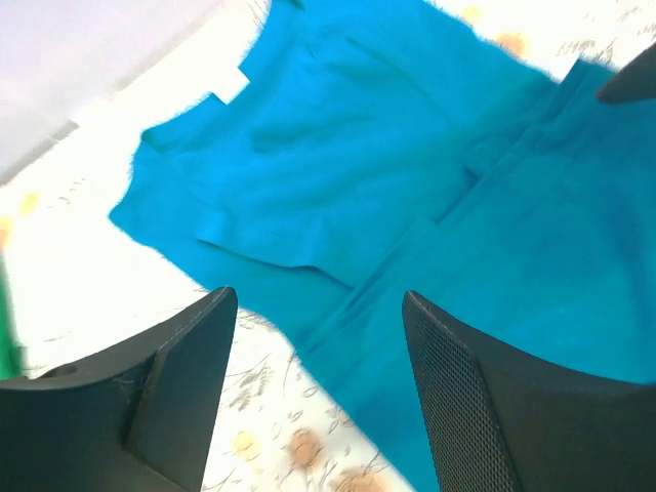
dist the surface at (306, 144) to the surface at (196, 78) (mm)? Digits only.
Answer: 131
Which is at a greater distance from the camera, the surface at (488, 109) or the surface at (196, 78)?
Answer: surface at (196, 78)
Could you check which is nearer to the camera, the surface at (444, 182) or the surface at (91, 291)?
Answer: surface at (444, 182)
